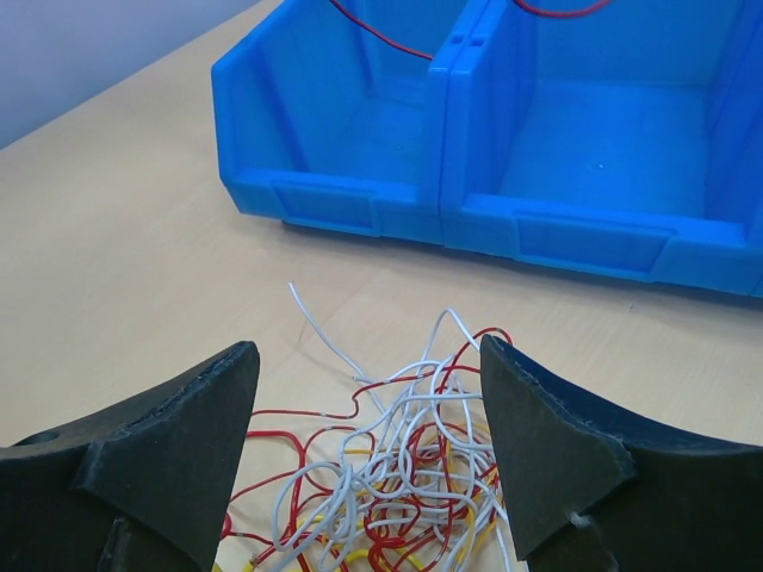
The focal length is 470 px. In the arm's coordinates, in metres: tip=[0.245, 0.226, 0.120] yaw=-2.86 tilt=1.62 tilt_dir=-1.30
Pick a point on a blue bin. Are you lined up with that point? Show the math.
Blue bin: pixel (591, 143)
Spot straight below the gripper: (410, 459)
Error right in the image ≈ 0.146 m
Error up in the image ≈ 0.222 m
Image right, in the arm's axes = (cos(yaw), sin(yaw)) = (cos(-2.86), sin(-2.86)) = (-0.961, -0.278)
Image up, in the arm's axes = (-sin(yaw), cos(yaw)) = (0.278, -0.961)
Move = error right × image right + error up × image up = 0.146 × (-0.961, -0.278) + 0.222 × (0.278, -0.961) = (-0.079, -0.254) m
New position = tip + move = (0.245, 0.226) + (-0.079, -0.254) = (0.166, -0.028) m
Length of the move = √((-0.079)² + (-0.254)²) = 0.266 m
Lined up (within 0.02 m)? 0.266 ≥ 0.02, so no
